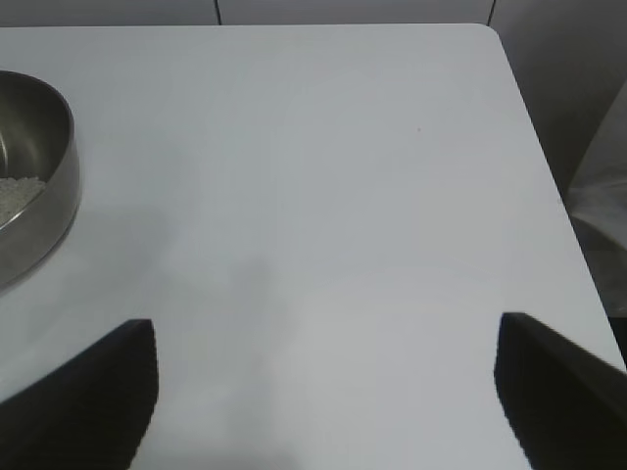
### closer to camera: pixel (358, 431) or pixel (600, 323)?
pixel (358, 431)

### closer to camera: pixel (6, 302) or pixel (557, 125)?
pixel (6, 302)

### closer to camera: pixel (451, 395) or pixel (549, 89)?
pixel (451, 395)

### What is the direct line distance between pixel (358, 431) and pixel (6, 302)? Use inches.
10.1in

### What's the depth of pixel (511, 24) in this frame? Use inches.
27.3in

